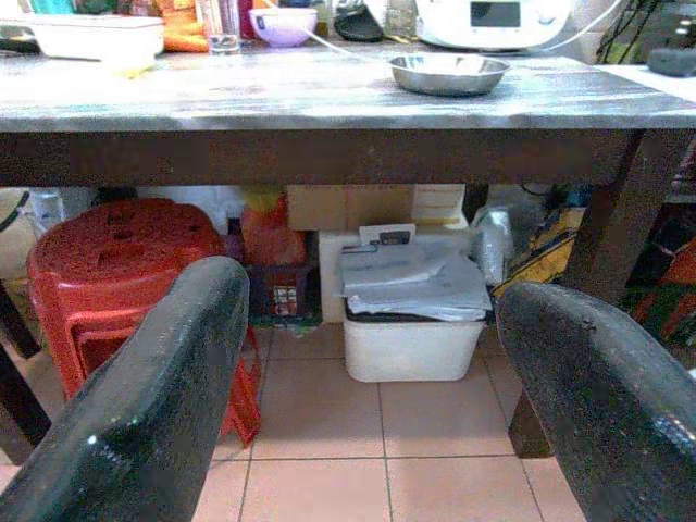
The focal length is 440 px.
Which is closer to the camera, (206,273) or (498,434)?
(206,273)

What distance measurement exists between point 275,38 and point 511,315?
36.03 inches

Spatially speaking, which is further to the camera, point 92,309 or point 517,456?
point 517,456

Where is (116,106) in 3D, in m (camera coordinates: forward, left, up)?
(0.499, 0.268, 0.174)

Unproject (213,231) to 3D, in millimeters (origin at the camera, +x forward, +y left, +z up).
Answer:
(789, 247, 49)

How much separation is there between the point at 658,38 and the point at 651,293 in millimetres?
542

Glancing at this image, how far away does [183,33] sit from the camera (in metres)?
0.82

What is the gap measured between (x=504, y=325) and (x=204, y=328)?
0.227 feet

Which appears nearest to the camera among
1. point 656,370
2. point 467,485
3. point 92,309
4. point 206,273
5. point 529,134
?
point 656,370

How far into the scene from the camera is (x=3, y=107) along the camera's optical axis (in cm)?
49.6

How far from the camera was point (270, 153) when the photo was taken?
0.51 metres

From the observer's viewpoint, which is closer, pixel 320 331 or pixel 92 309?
pixel 92 309

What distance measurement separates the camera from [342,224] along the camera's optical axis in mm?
1087

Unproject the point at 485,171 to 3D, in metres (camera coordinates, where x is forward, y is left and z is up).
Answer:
(0.533, -0.164, 0.106)

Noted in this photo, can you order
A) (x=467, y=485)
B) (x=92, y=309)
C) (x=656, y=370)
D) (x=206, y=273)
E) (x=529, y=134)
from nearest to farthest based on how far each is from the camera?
(x=656, y=370)
(x=206, y=273)
(x=529, y=134)
(x=92, y=309)
(x=467, y=485)

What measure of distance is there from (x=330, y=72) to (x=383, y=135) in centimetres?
23.3

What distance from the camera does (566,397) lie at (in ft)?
0.26

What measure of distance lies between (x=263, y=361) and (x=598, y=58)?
112.1 centimetres

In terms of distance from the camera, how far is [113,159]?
19.88 inches

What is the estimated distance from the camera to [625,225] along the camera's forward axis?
1.906 ft

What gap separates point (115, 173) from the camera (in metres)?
0.52

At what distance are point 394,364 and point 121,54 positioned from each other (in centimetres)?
83.0

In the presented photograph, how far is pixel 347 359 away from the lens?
105.9 centimetres
